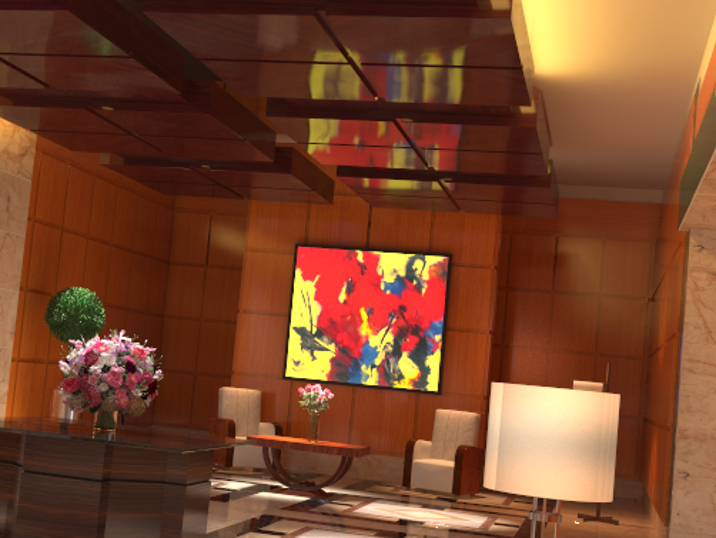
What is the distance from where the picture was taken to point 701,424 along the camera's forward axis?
10563mm

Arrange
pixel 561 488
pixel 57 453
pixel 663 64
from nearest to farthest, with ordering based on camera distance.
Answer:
pixel 561 488, pixel 57 453, pixel 663 64

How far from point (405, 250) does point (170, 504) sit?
8.59 metres

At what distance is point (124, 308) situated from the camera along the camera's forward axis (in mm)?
17195

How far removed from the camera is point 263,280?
16234mm

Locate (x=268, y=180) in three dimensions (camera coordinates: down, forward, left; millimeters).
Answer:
(-966, 13760, 976)

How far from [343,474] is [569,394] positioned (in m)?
10.1

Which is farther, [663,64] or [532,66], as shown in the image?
[663,64]

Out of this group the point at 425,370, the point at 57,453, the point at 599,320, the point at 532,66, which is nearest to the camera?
the point at 57,453

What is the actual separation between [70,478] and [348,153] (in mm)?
5105

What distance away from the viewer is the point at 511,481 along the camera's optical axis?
3300 mm

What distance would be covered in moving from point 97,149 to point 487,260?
211 inches

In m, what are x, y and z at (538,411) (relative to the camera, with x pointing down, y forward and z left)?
(0.36, 3.28, -0.46)

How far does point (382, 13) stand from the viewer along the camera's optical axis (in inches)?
282

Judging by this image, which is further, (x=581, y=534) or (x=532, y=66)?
(x=581, y=534)

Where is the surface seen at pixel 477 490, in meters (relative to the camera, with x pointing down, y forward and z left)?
(2.56, 14.84, -1.36)

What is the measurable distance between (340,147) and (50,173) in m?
4.61

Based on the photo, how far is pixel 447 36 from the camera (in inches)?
294

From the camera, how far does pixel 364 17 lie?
722 cm

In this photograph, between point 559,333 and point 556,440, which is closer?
point 556,440

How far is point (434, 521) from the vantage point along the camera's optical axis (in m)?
11.8

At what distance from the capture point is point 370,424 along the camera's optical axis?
1580 centimetres

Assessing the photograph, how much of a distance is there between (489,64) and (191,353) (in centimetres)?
1132
